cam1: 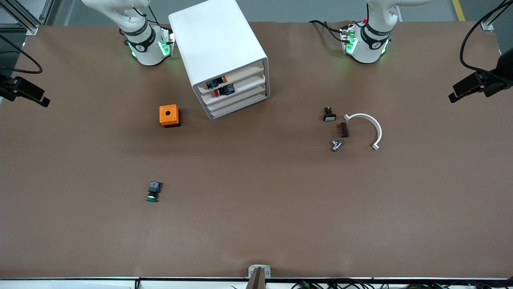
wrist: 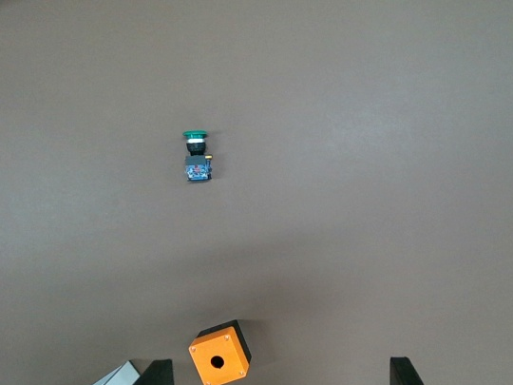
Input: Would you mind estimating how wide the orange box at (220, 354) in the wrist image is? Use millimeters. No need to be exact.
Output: ~83 millimeters
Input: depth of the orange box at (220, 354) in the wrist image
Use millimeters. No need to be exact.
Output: ~596 millimeters
